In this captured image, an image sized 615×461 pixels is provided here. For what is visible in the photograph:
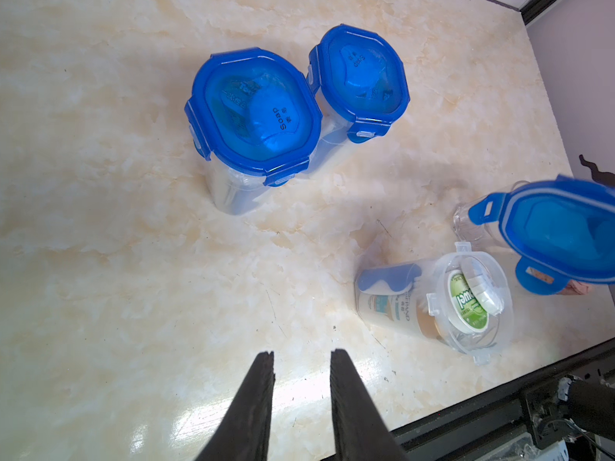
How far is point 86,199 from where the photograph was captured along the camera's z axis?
0.239m

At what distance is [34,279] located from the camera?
0.712 ft

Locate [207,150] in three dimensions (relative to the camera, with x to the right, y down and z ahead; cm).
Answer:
(-6.0, -4.6, 15.2)

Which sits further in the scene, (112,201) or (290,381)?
(290,381)

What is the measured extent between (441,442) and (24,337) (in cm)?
44.9

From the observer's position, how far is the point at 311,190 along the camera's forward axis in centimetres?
33.1

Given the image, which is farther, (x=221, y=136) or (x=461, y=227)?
(x=461, y=227)

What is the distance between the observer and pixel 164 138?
0.898 ft

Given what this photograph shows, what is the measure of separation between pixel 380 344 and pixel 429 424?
109mm

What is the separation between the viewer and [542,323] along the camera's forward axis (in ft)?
1.461

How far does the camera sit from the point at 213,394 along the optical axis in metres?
0.255

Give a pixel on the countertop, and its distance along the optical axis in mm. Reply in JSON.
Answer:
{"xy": [127, 319], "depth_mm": 238}

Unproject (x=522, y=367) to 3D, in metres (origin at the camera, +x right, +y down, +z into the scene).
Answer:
(0.328, 0.196, 0.411)

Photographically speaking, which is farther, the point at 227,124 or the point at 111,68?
the point at 111,68

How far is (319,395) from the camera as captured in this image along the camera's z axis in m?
0.293

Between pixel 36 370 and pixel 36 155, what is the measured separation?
0.178m

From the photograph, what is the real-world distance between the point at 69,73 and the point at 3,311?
216 mm

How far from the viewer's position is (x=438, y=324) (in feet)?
0.680
